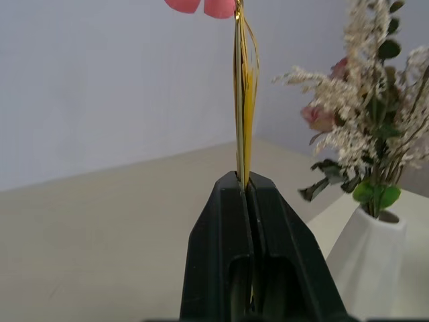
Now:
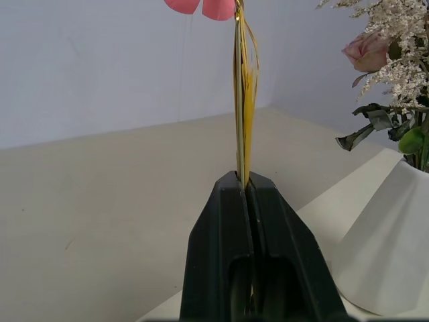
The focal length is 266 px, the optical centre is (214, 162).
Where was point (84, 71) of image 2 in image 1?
[76, 116]
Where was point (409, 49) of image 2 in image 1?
[350, 117]
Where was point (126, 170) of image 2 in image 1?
[115, 210]
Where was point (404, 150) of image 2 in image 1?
[358, 199]
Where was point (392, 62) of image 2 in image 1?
[336, 129]
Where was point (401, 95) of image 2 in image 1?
[346, 157]
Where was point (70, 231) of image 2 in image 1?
[59, 277]
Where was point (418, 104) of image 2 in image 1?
[363, 162]
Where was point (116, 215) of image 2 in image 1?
[104, 259]
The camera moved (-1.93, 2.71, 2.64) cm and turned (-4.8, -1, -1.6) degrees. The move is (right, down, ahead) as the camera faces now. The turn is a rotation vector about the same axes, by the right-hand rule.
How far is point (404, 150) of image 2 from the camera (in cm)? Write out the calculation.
In image 1: (358, 199)
Lens distortion: small
Corrected for the turn = (358, 199) rotated by (4.8, 1, 1.6) degrees = (362, 181)
Shift in x = 362 - 404 = -42 px
Pixels from centre = 362 - 214 = 148 px
Depth = (focal length * move right - pixels from centre * move ahead) / shift = (266 * (-1.93) - 148 * 2.64) / (-42) = (-513.38 - 390.72) / (-42) = -904.1 / (-42) = 21.5 cm
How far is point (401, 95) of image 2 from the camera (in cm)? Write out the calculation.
In image 1: (346, 157)
Lens distortion: small
Corrected for the turn = (346, 157) rotated by (4.8, 1, 1.6) degrees = (353, 138)
Shift in x = 353 - 401 = -48 px
Pixels from centre = 353 - 214 = 139 px
Depth = (focal length * move right - pixels from centre * move ahead) / shift = (266 * (-1.93) - 139 * 2.64) / (-48) = (-513.38 - 366.96) / (-48) = -880.34 / (-48) = 18.3 cm
